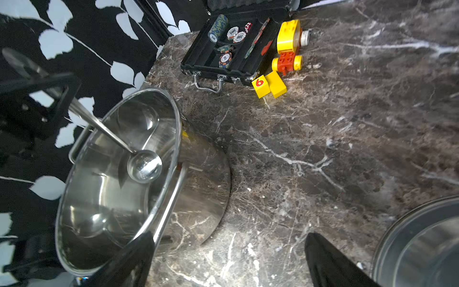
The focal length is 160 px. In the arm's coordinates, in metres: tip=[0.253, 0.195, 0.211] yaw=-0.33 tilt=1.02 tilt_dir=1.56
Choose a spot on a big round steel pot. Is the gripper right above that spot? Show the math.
Big round steel pot: at (110, 208)
Spot straight below the gripper: (286, 238)
Gap right in the image: about -0.297 m
Gap up in the image: about 0.043 m
Image right, in the arm's axes = (cos(yaw), sin(yaw)) = (cos(-0.33), sin(-0.33)) = (0.946, -0.324)
Image up, in the arm's axes = (-sin(yaw), cos(yaw)) = (0.324, 0.946)
Move = gap right * image right + gap up * image up = -0.297 * (0.946, -0.324) + 0.043 * (0.324, 0.946) = (-0.267, 0.137) m
Goal = tip + move = (0.253, 0.195) + (-0.267, 0.137) = (-0.014, 0.332) m
Length of the move = sqrt((-0.267)^2 + 0.137^2) = 0.300 m
Lined up (within 0.02 m)? 0.300 >= 0.02, so no
